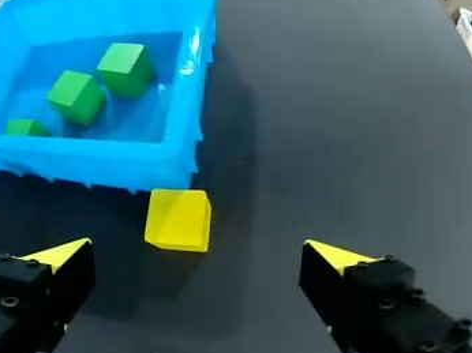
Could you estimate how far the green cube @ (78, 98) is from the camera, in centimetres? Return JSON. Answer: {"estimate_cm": 19.3}
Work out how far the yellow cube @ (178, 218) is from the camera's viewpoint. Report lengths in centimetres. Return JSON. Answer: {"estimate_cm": 14.5}
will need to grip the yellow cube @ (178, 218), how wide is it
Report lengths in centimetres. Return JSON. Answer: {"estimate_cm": 3.2}
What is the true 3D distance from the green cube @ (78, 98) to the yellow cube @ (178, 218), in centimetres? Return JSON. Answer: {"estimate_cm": 11.3}
